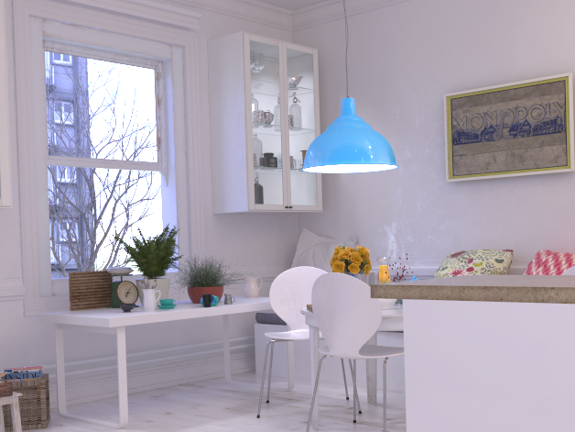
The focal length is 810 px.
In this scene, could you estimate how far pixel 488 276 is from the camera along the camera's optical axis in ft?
9.70

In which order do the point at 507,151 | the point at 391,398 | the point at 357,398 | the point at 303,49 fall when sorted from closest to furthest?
the point at 357,398, the point at 391,398, the point at 507,151, the point at 303,49

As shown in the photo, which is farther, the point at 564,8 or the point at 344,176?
the point at 344,176

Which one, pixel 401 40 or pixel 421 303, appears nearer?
pixel 421 303

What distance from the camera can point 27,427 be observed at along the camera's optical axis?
4.54m

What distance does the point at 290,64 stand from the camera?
6371 millimetres

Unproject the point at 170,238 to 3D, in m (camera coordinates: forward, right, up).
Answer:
(5.16, -0.73, -0.14)

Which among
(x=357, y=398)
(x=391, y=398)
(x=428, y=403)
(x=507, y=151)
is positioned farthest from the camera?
(x=507, y=151)

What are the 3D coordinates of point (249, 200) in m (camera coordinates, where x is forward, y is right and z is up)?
(5.99, -0.28, 0.11)

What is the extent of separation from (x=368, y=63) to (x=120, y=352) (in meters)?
3.14

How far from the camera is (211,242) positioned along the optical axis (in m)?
6.23

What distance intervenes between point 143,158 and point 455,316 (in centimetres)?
396

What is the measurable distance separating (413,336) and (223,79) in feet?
13.0

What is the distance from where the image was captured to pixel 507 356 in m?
2.31

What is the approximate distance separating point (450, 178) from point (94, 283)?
2.55 metres

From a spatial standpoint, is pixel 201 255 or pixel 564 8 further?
pixel 201 255

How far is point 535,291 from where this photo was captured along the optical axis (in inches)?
88.6

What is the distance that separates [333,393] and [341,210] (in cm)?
178

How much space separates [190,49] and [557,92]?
8.79ft

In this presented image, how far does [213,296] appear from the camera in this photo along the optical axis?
16.4 feet

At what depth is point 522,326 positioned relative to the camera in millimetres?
2277

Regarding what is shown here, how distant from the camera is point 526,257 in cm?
542

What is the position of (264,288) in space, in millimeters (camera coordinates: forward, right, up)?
(6596, -188, -589)
